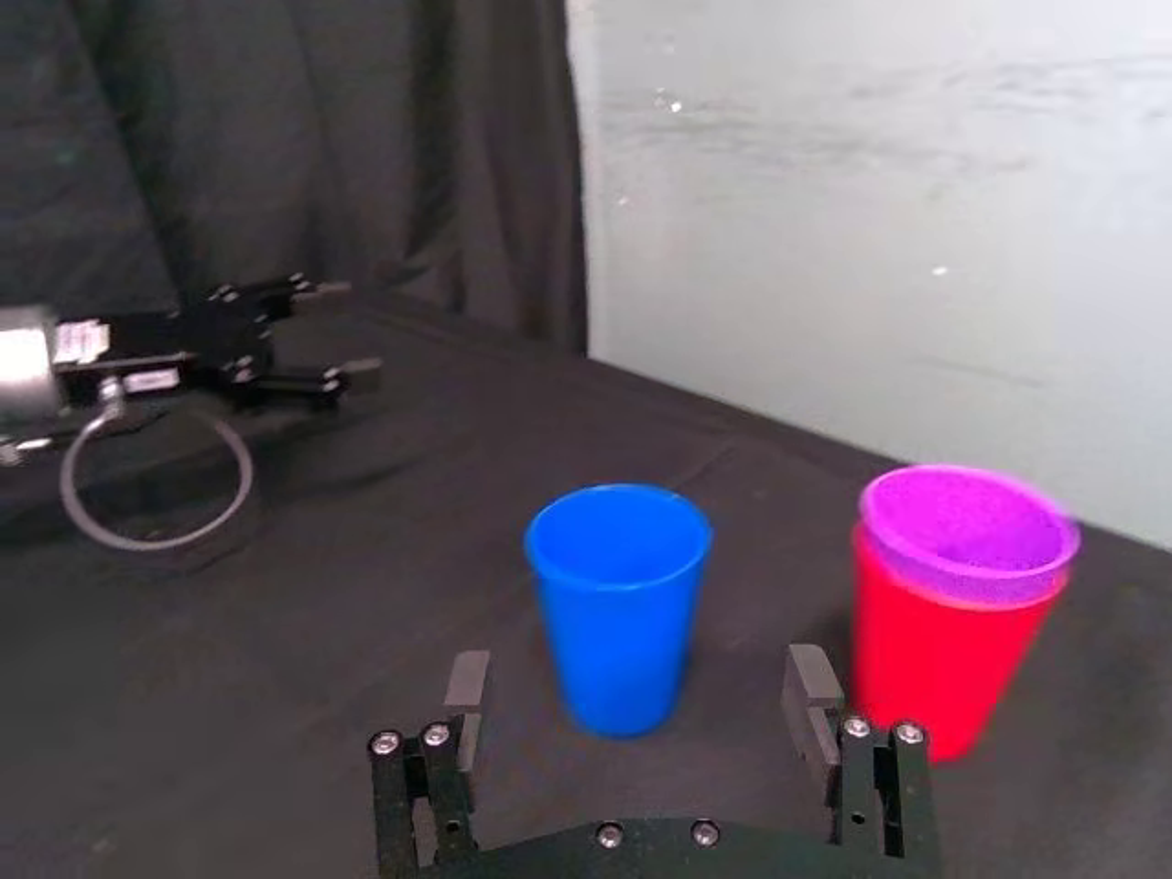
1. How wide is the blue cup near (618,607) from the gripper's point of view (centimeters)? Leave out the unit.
5.6
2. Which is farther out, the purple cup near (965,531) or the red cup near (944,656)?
purple cup
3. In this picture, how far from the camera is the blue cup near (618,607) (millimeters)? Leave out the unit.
235
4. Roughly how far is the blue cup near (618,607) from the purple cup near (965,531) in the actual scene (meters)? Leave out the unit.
0.138
